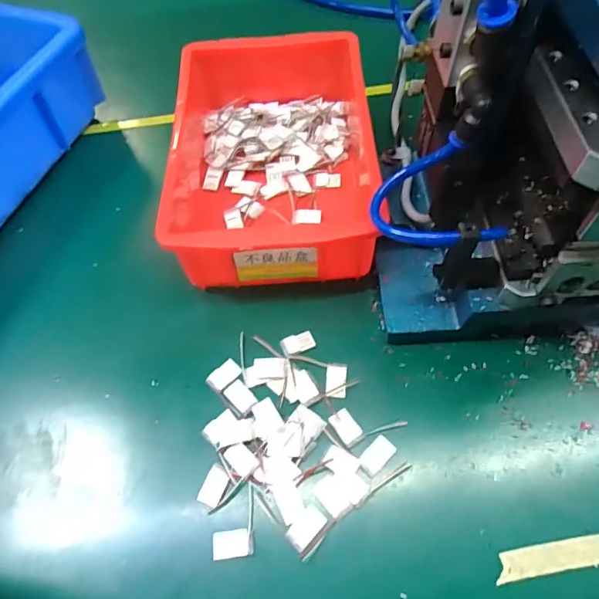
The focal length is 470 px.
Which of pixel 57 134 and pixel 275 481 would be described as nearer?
pixel 275 481

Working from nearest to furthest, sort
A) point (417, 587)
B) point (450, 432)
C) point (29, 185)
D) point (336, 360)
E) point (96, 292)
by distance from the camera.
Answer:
point (417, 587), point (450, 432), point (336, 360), point (96, 292), point (29, 185)

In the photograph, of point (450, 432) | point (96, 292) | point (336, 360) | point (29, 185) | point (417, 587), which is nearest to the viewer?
point (417, 587)

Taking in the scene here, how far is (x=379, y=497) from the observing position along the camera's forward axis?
243mm

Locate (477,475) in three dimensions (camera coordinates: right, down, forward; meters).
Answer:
(0.094, 0.093, 0.247)

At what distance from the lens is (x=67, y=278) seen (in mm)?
326

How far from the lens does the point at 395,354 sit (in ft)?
0.93

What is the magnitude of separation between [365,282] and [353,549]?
0.520 feet

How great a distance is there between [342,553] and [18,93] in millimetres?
357

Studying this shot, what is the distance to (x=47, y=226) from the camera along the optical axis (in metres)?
0.35

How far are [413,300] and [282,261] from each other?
0.279ft

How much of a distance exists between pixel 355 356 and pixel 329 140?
179mm

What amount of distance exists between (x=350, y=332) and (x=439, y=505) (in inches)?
4.31

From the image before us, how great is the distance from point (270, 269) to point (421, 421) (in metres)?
0.13

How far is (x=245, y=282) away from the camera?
30.9cm

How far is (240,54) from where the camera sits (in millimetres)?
363

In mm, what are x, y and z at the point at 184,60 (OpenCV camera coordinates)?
(-86, -178, 348)

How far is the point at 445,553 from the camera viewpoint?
23.0 centimetres

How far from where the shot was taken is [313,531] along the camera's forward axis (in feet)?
0.78

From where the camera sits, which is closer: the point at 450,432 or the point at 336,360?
the point at 450,432

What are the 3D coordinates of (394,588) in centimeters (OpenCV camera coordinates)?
(4.6, 13.9, 22.4)

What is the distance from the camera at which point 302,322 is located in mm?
303

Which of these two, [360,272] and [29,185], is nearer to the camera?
[360,272]
